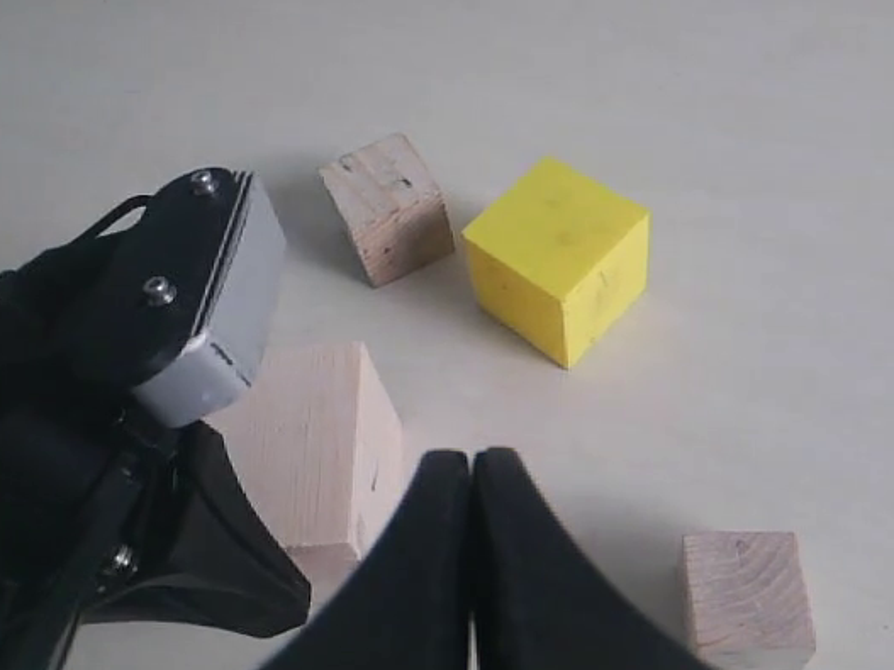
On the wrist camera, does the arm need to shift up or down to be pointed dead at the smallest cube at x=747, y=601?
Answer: down
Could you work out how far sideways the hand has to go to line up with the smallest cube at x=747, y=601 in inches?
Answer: 3.8 inches right
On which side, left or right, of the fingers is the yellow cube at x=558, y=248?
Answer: right
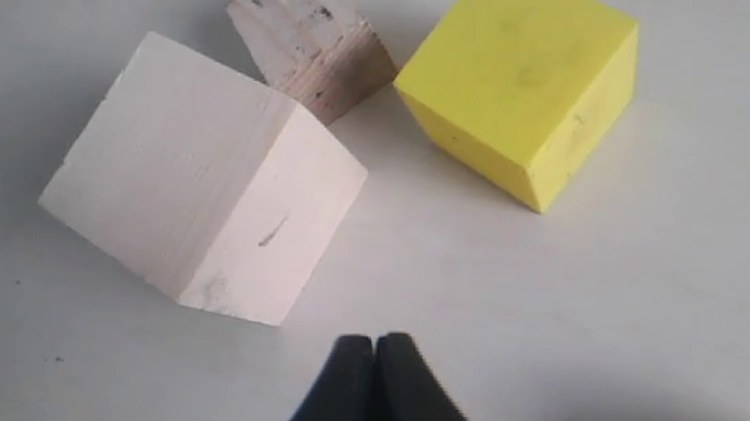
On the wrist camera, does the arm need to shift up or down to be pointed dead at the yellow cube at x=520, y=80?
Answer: up
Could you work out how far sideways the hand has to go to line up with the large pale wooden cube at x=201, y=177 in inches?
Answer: 2.3 inches left
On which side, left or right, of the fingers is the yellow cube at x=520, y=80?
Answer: right
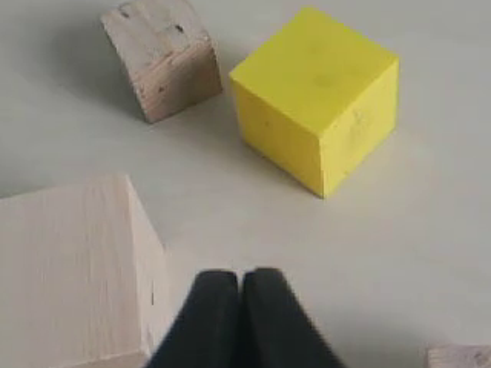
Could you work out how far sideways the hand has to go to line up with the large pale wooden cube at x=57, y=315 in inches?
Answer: 2.6 inches left
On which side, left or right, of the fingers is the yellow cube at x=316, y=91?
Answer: right
